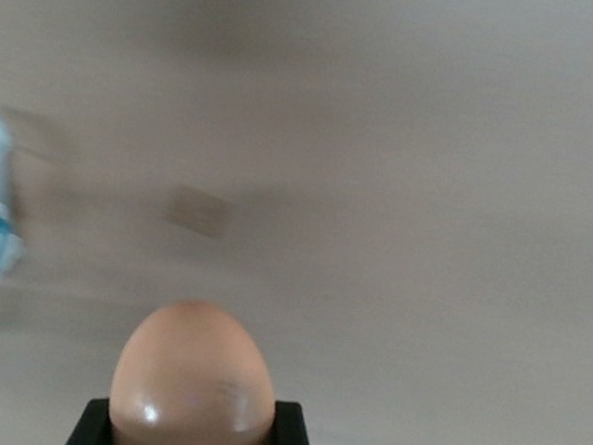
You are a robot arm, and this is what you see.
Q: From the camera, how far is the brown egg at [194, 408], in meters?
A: Depth: 0.131 meters.
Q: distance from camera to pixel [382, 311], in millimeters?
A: Pixel [382, 311] sits about 317 millimeters away.
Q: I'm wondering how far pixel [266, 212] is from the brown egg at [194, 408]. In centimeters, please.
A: Just about 16.8 centimeters.
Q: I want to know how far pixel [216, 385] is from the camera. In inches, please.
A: It's about 5.3 inches away.
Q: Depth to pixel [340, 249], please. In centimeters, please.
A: 30.1 centimeters, roughly.
